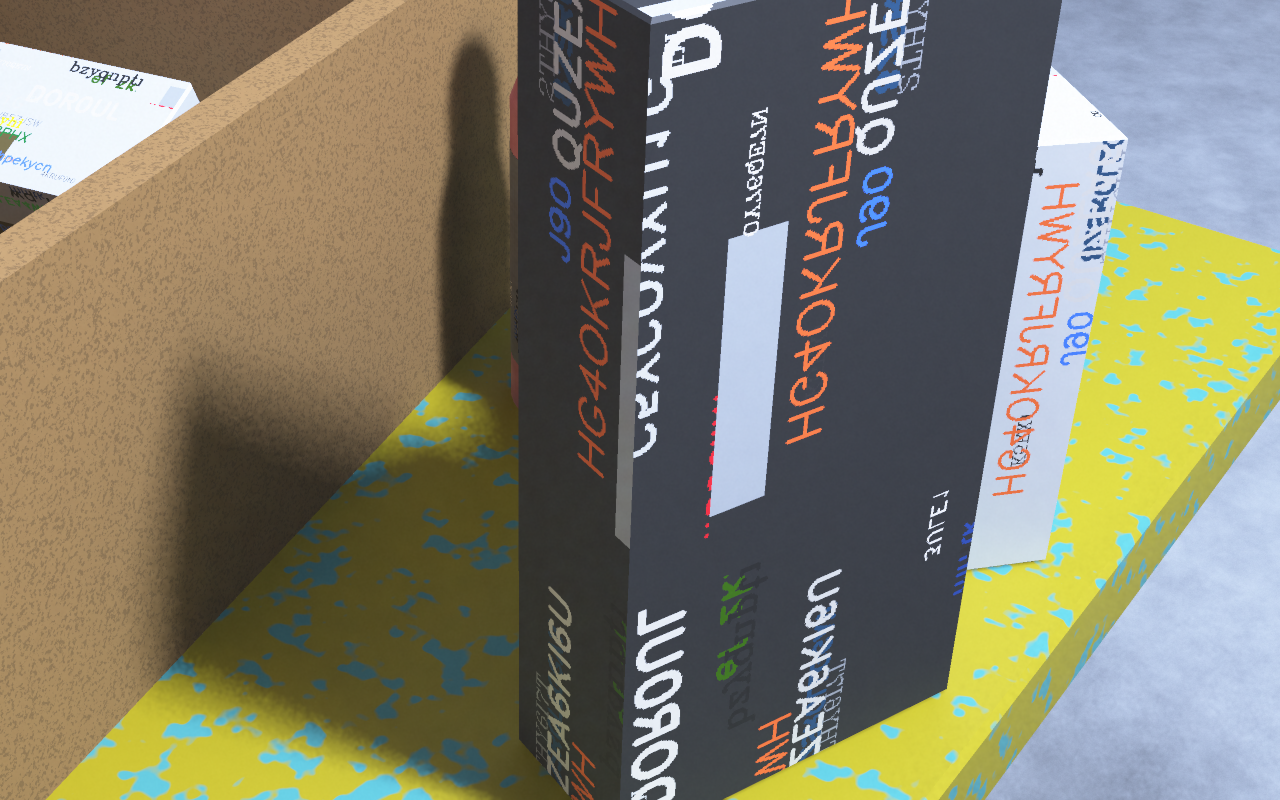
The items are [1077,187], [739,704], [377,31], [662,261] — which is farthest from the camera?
[377,31]

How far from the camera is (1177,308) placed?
1.927 feet

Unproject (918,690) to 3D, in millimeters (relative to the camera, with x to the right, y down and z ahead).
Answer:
(64, 67, 426)

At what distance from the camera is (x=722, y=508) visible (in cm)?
35.3

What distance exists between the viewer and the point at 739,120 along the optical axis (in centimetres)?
30.7

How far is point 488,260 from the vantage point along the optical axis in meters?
0.549

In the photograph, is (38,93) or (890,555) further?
(38,93)

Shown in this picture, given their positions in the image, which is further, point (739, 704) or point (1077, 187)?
point (1077, 187)

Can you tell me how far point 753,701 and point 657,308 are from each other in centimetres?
10.9

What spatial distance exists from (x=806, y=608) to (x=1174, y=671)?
1.092 metres

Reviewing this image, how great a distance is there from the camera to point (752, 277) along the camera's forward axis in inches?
12.88

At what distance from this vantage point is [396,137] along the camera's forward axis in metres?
0.475

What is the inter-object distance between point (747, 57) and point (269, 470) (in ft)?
0.657

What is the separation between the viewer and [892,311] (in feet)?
1.163

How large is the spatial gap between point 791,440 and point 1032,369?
10.7 centimetres

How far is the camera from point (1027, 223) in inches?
16.38

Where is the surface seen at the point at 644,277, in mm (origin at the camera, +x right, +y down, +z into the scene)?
(1, -21, 312)

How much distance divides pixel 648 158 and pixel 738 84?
20mm

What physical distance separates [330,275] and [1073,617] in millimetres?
203

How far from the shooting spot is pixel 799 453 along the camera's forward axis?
1.177 ft

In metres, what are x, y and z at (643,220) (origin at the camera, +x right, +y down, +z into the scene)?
(0.001, -0.030, 0.306)

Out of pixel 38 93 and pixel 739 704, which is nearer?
pixel 739 704

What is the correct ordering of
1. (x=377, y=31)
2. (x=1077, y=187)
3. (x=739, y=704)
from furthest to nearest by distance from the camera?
(x=377, y=31)
(x=1077, y=187)
(x=739, y=704)
